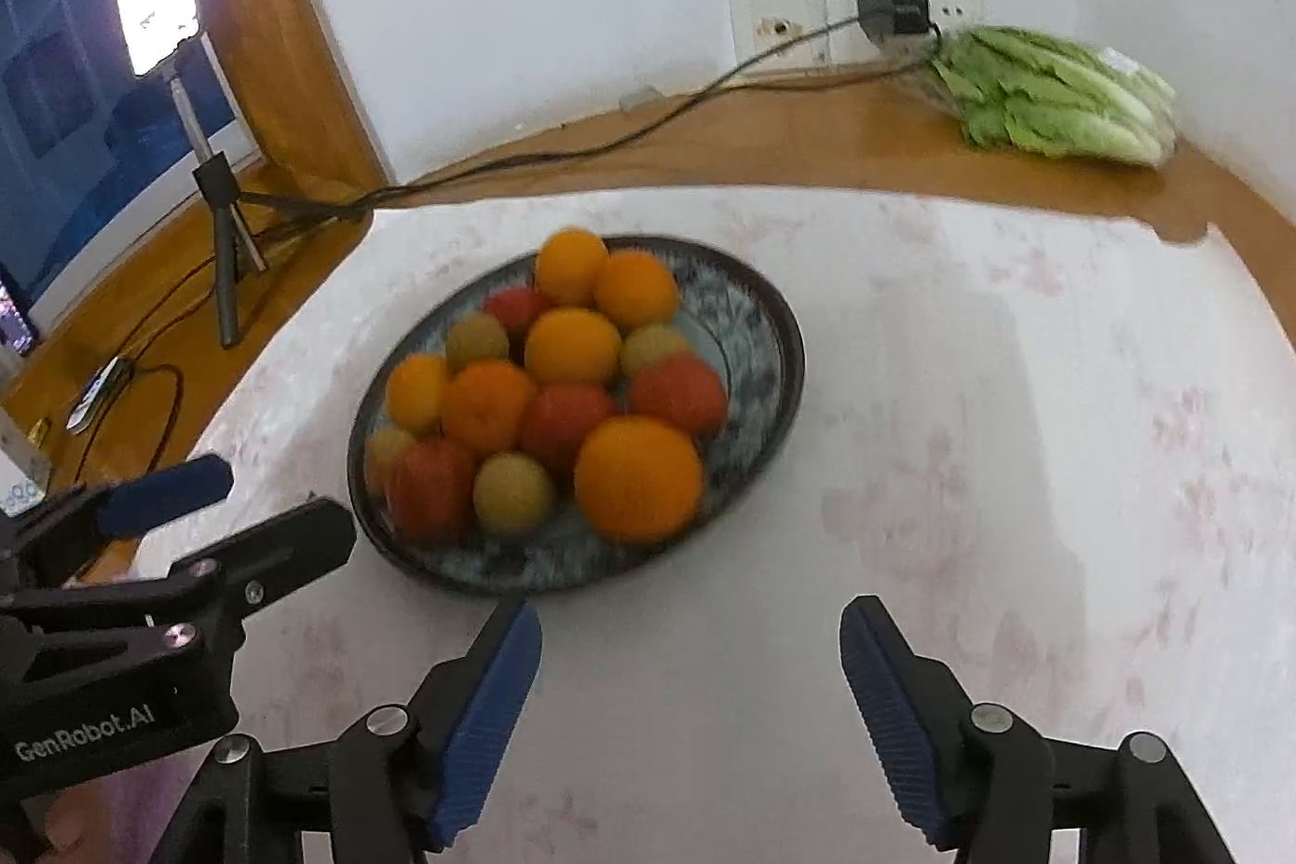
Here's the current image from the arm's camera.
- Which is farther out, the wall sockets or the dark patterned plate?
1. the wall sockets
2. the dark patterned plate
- 1
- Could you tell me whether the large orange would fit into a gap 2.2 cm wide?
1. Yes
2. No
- 2
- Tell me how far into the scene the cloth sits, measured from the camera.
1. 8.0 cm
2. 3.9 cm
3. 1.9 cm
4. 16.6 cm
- 4
